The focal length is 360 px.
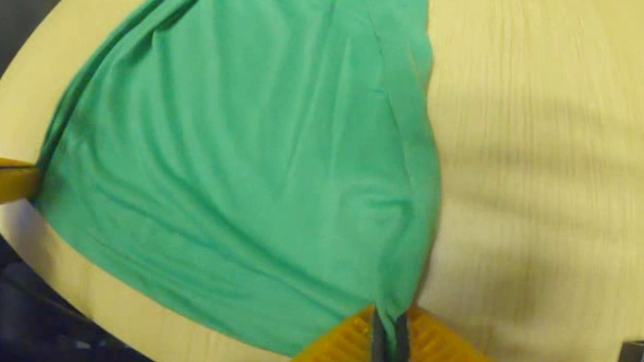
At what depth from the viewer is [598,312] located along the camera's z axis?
10.8cm

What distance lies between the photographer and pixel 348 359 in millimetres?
102

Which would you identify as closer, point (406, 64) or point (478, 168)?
point (478, 168)

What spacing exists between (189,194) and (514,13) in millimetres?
240

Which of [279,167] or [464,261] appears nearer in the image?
[464,261]

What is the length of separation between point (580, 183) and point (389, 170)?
9.4 cm

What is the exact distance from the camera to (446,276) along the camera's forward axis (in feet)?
0.450

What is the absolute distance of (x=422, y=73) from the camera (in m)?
0.177

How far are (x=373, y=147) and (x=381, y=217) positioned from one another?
39 millimetres

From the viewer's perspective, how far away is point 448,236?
0.471ft

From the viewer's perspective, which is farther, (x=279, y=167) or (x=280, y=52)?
(x=280, y=52)

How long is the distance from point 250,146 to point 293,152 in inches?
1.06

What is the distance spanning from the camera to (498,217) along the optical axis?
14.0cm

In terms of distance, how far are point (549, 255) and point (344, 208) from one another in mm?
96

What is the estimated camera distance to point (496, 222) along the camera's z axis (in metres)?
0.139

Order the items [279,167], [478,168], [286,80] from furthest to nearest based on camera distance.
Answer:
[286,80]
[279,167]
[478,168]

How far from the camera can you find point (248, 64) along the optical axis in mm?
213

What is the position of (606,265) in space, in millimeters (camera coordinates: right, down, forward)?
(125, 47, 114)

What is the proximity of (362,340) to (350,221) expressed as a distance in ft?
0.202

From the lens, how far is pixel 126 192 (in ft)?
0.661

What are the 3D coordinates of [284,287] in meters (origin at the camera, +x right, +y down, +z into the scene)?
(-0.019, 0.056, 0.156)

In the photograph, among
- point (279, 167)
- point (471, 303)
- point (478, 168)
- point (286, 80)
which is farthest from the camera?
point (286, 80)

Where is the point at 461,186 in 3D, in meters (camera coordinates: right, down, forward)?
(0.063, 0.004, 0.150)
